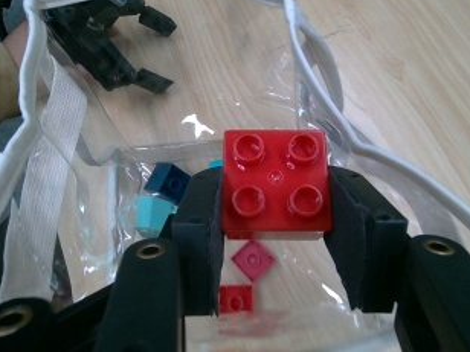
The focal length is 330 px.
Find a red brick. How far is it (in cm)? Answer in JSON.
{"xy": [275, 183], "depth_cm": 9.5}
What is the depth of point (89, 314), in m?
0.06
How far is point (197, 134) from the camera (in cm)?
36.8
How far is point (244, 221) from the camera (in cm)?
9.2
